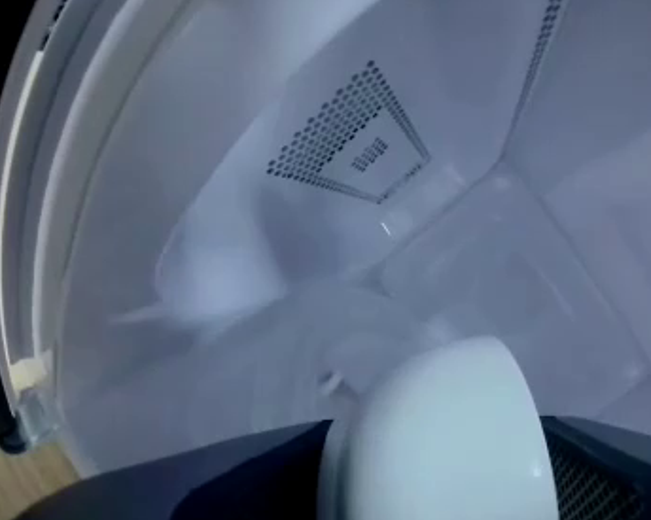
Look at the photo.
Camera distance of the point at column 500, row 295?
9.3 inches or so.
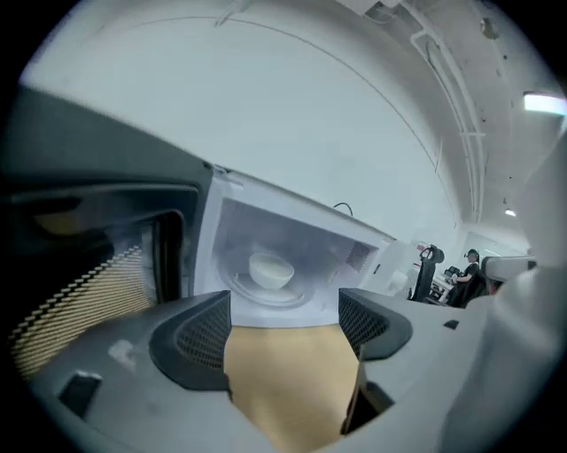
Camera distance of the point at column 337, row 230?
7.2 inches or so.
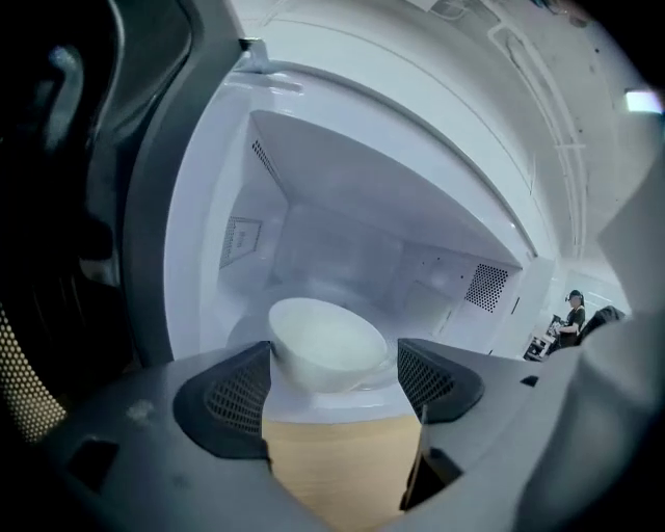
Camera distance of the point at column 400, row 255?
13.9 inches or so.
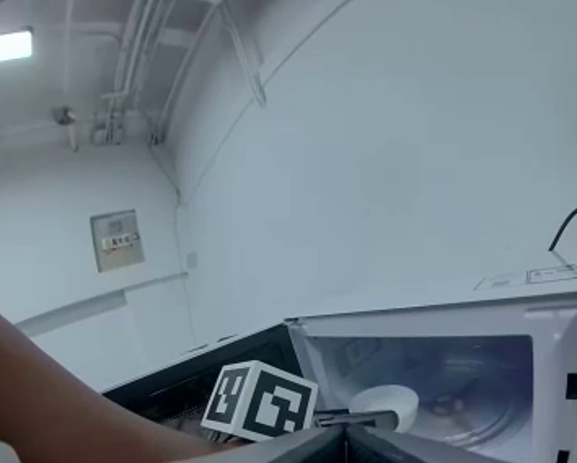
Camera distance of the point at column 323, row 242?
40.2 inches or so.
